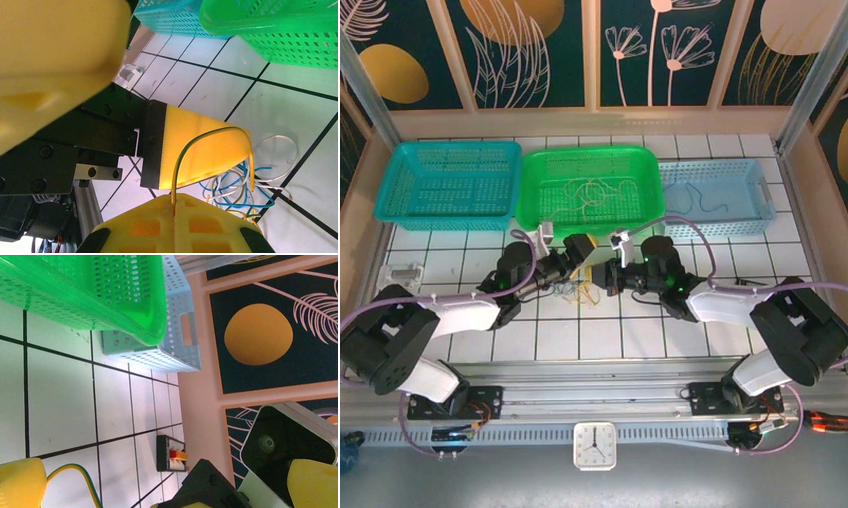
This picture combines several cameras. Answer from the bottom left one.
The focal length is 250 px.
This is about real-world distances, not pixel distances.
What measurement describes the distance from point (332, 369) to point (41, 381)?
672 millimetres

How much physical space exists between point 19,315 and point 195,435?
23.06 inches

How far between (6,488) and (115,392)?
28.1cm

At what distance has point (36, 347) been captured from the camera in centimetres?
22.5

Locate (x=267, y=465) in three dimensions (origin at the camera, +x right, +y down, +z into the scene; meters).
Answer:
(0.052, 0.045, 0.132)

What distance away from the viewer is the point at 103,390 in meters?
0.322

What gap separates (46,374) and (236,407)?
0.561 m

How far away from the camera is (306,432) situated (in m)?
0.117

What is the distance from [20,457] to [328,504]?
206 millimetres

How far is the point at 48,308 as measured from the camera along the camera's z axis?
0.622ft

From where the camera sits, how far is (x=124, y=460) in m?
0.349

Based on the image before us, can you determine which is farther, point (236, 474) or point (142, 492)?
point (236, 474)

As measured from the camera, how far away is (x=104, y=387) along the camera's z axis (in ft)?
1.072

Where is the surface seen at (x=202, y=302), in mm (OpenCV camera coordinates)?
(101, -243, 757)

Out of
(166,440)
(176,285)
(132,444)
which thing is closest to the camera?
(132,444)

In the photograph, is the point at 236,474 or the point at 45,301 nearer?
the point at 45,301

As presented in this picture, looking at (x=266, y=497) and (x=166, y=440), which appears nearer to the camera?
(x=266, y=497)

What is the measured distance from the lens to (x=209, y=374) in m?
0.727

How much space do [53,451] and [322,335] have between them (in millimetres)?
684

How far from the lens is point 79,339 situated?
0.288m

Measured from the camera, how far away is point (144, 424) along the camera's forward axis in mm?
433

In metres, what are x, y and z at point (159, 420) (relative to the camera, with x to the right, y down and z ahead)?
(-0.021, 0.080, 0.503)

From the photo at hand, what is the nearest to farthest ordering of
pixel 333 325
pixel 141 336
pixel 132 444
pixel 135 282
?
pixel 141 336
pixel 135 282
pixel 132 444
pixel 333 325
